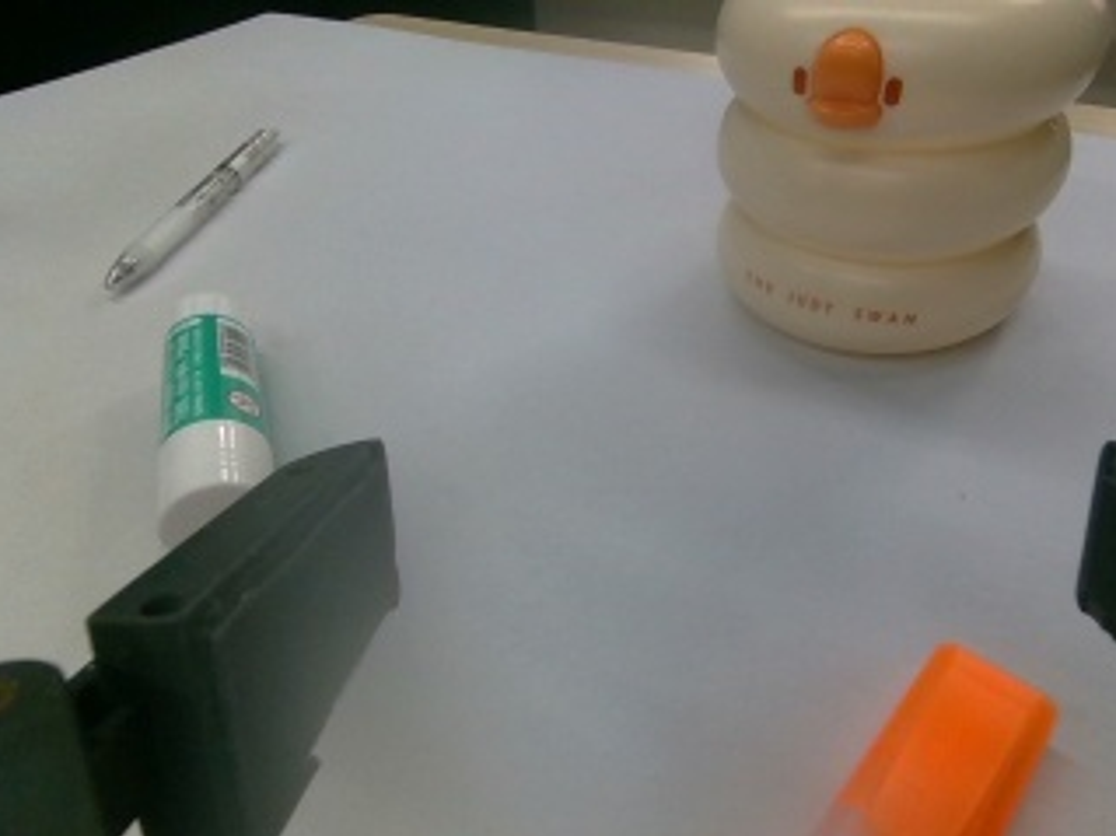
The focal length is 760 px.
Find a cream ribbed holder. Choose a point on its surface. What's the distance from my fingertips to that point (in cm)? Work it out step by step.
Where the fingertips would meet: pixel (727, 463), depth ≈ 11.2 cm
Cream ribbed holder: pixel (893, 127), depth ≈ 17.9 cm
Ahead = object depth - fingertip depth = 17.9 - 11.2 = 6.7 cm
Right of the fingertips ≈ 4.5 cm
Down from the fingertips ≈ -7.5 cm
Distance = sqrt(ahead^2 + right^2 + down^2) = sqrt(6.7^2 + 4.5^2 + (-7.5)^2) = 11.0 cm
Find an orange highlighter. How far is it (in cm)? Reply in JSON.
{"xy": [942, 774], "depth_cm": 12.7}
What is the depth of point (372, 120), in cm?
41.2
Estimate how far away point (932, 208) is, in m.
0.194
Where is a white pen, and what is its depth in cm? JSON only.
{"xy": [169, 232], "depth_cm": 31.4}
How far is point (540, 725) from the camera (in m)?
0.152
